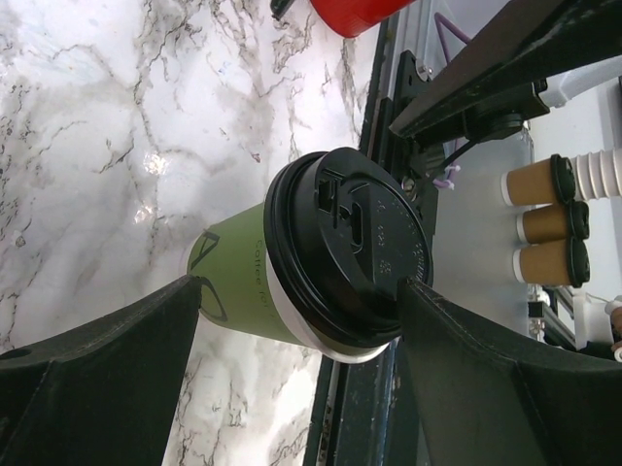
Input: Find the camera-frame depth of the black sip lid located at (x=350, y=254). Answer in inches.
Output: roughly 6 inches
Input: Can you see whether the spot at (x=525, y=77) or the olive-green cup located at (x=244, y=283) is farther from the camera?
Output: the olive-green cup located at (x=244, y=283)
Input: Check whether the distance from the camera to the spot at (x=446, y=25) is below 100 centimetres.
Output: yes
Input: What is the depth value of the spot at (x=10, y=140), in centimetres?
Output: roughly 17 centimetres
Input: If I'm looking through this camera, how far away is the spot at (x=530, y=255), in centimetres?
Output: roughly 68 centimetres
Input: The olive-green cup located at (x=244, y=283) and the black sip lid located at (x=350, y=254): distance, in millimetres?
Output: roughly 54 millimetres
